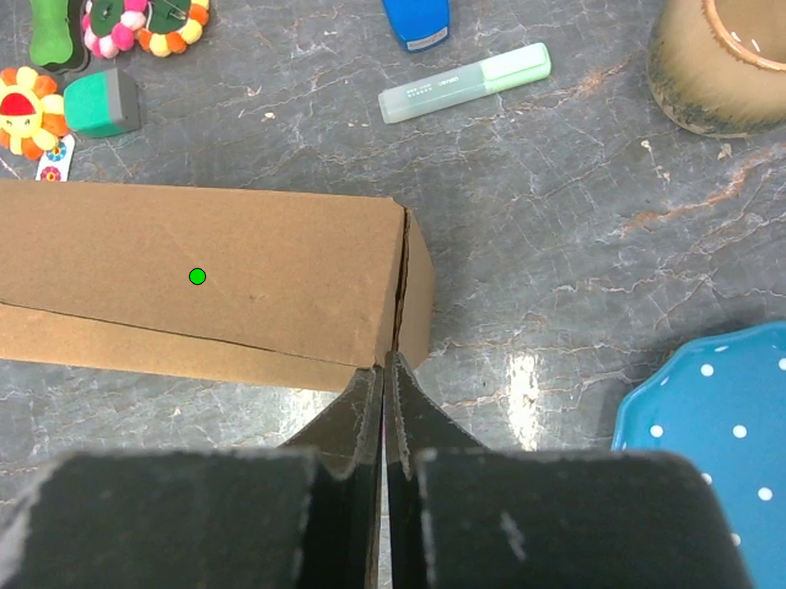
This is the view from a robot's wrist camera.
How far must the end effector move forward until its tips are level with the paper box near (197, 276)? about 3.2 cm
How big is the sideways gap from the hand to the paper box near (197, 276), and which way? 6.5 cm left
